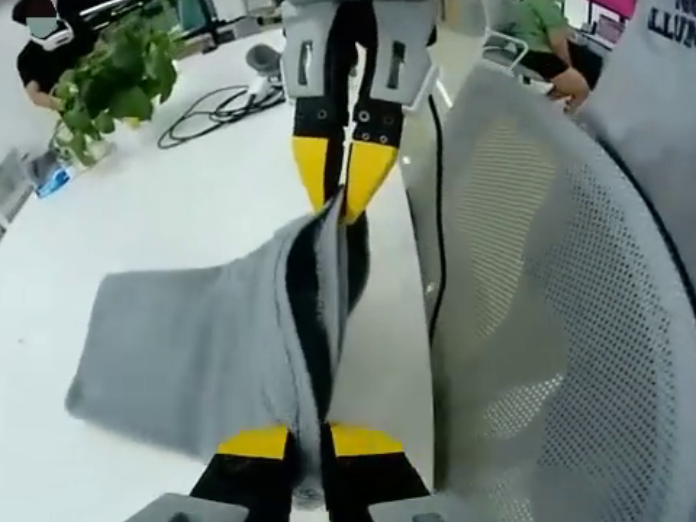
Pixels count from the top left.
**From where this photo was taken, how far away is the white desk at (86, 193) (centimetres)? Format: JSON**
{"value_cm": 48.8}

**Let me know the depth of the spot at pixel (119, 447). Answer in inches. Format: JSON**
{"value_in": 7.5}

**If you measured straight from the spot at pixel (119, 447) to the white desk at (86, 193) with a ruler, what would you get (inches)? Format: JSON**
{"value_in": 22.7}

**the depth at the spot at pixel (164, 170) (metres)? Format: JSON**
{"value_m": 0.461}

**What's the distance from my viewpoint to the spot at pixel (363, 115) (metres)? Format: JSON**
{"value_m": 0.146}

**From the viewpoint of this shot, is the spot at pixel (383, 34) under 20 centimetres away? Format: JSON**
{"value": true}

